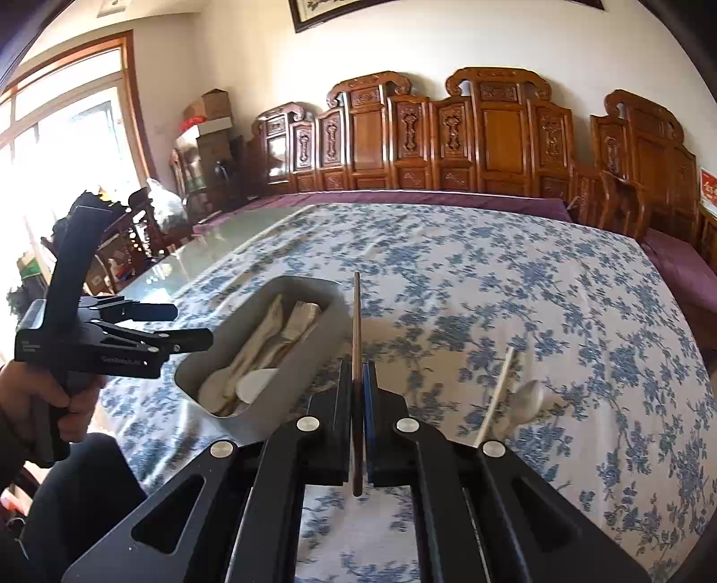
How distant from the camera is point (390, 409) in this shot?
0.296ft

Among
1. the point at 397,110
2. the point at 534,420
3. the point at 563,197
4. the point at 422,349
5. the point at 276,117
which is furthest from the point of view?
the point at 276,117

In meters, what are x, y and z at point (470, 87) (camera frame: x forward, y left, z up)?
(0.917, -0.534, 1.009)

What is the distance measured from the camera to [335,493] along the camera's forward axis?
7.10 inches

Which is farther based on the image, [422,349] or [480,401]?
[422,349]

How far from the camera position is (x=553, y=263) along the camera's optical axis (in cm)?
38.3

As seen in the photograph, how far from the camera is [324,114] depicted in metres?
1.365

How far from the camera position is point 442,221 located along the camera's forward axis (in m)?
0.578

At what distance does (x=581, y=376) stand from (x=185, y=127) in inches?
99.09

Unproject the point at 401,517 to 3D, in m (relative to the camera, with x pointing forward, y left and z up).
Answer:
(0.157, -0.033, -0.158)

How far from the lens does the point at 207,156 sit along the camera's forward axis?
5.275 ft

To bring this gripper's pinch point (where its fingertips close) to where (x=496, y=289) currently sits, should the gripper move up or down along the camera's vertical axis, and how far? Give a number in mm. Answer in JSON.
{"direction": "up", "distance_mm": 56}

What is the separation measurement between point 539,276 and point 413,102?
3.965ft

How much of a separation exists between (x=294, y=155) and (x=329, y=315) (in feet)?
5.459

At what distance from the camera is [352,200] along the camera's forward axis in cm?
124.6

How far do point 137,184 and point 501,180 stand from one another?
8.498 feet

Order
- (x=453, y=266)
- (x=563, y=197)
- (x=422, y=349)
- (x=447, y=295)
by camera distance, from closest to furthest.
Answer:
(x=422, y=349) < (x=447, y=295) < (x=453, y=266) < (x=563, y=197)

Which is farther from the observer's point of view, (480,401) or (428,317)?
(428,317)

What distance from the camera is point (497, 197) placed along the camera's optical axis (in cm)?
102.6

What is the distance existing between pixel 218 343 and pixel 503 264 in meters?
0.433

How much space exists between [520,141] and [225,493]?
138.9 cm

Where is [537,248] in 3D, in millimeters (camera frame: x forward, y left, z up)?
(429, -338, 102)

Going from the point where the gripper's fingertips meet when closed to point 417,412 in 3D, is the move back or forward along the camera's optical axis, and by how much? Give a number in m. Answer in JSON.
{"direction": "forward", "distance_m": 0.102}

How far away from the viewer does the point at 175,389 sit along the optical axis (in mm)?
293

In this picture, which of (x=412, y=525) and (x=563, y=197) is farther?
(x=563, y=197)

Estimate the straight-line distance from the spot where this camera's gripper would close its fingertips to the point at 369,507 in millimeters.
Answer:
124

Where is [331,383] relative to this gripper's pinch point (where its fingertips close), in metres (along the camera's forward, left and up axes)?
(0.149, 0.027, -0.047)
